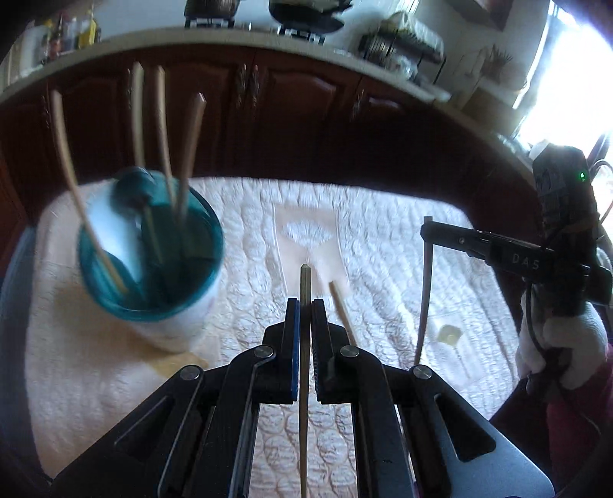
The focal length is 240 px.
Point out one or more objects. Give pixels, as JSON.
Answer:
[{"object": "thin chopstick", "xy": [305, 285]}]

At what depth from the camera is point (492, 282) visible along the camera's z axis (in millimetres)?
397

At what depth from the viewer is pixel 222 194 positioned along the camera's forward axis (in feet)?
1.00

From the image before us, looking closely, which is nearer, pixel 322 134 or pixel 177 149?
pixel 177 149

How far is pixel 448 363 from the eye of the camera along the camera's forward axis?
0.28 meters

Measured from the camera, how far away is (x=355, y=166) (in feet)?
3.38

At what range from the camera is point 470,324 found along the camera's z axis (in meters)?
0.34

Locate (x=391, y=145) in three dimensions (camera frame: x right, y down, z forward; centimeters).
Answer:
(41.3, -49.3, 97.3)

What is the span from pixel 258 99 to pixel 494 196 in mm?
900

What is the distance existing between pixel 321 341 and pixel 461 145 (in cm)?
100.3

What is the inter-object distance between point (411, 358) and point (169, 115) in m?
0.92

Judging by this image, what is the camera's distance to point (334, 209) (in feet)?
1.19

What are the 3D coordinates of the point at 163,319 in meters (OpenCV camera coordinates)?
(-0.088, 0.043, 0.127)

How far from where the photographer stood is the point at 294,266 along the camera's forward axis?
0.32 metres

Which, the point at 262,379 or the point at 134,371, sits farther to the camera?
the point at 134,371

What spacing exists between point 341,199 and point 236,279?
0.20 m

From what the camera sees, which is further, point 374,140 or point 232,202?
point 374,140

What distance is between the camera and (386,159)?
103.7cm
